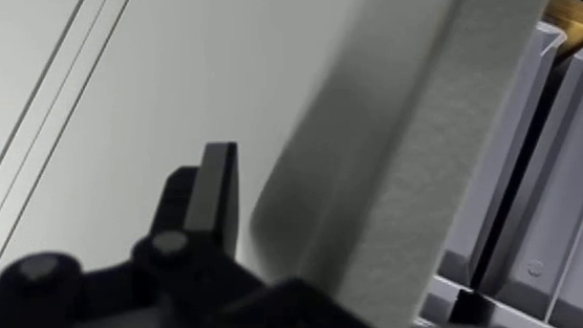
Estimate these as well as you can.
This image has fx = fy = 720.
the spot at column 133, row 315 vs the spot at column 49, row 8 closest	the spot at column 133, row 315
sensor-to-spot at column 525, row 254 distance	70.6 cm
viewer distance to the spot at column 515, row 102	70.6 cm
depth of the spot at column 46, row 88	71.0 cm
the spot at column 515, row 102 to the spot at column 49, row 8 straight line	47.6 cm
est. distance the spot at column 525, row 254 to the spot at column 133, row 315	64.7 cm
the spot at column 108, row 152 camera depth	69.9 cm
range to the spot at column 539, row 137	74.1 cm
